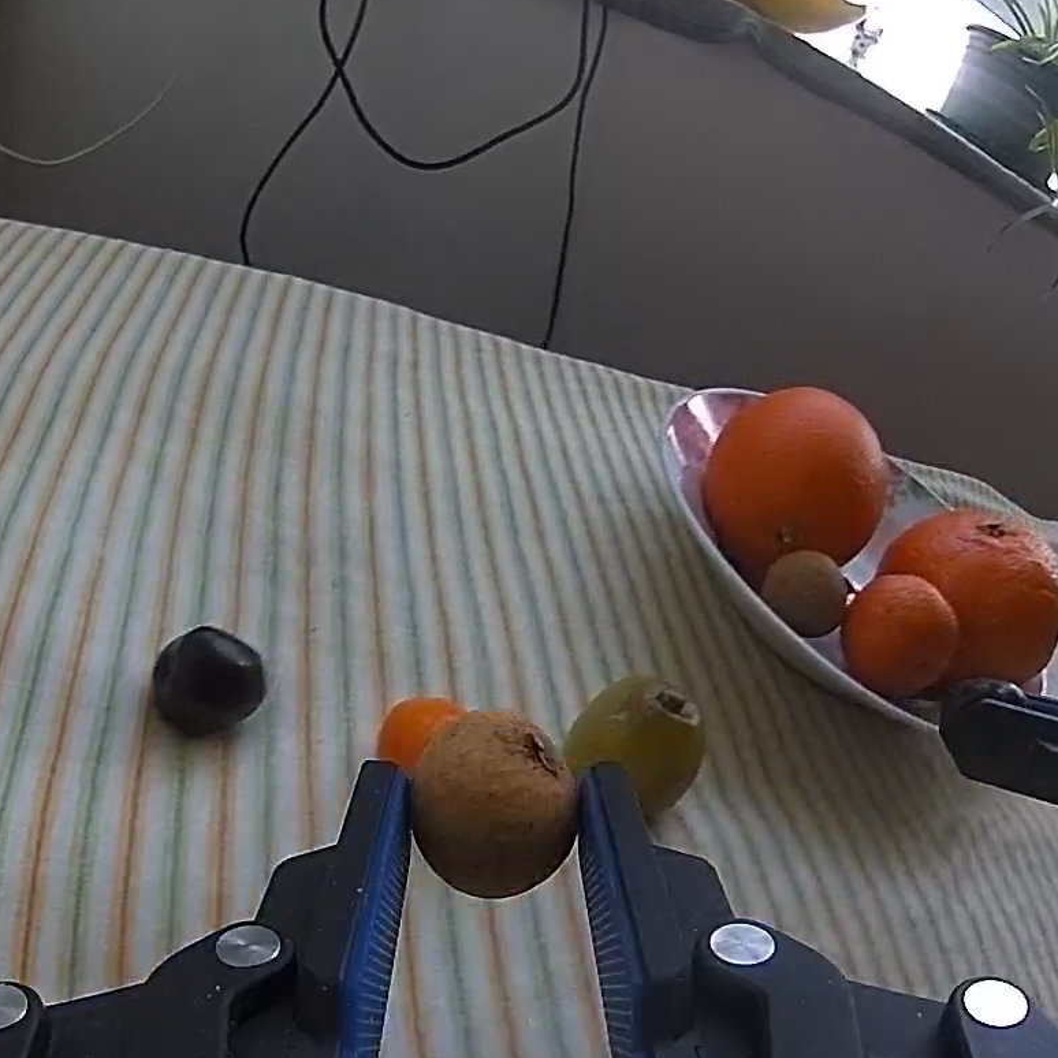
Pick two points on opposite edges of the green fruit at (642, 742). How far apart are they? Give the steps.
True size ≈ 3.2 cm
Edge pixels: (584, 705), (696, 778)
Size in pixels = sqrt((696 - 584)^2 + (778 - 705)^2) = 134 px
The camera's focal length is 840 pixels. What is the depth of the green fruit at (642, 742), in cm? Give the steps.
Distance from the camera = focal length * true size / size in pixels = 840 * 3.2 / 134 = 20.1 cm
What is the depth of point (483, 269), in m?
0.56
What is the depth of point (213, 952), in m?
0.08
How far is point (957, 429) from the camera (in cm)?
69.9
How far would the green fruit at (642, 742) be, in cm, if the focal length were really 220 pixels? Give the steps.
Distance from the camera = focal length * true size / size in pixels = 220 * 3.2 / 134 = 5.3 cm
